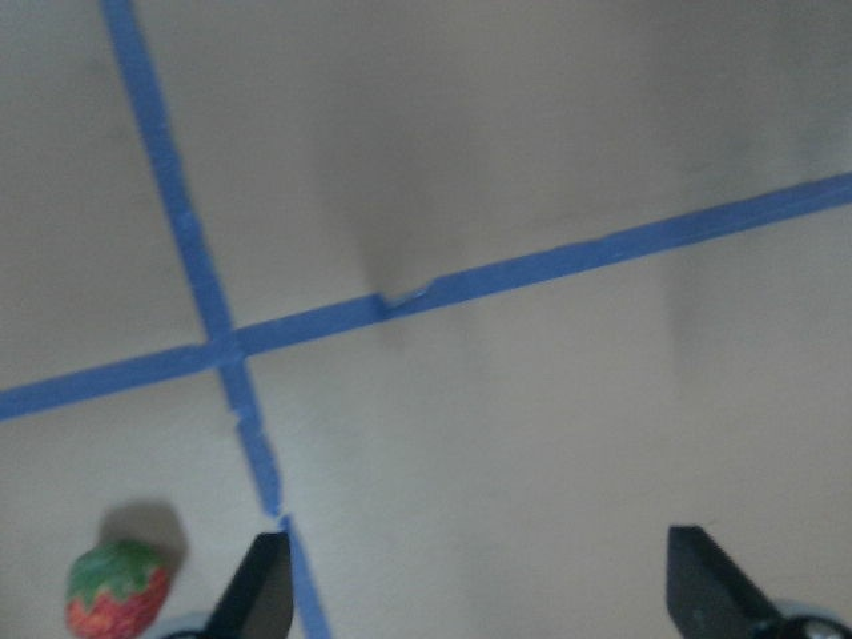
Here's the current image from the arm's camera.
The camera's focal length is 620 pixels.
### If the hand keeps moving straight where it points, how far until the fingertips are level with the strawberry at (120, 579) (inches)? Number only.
1.3

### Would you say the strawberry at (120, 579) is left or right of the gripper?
left

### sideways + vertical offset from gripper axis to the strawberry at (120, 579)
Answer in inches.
left: 4.4, down: 1.1

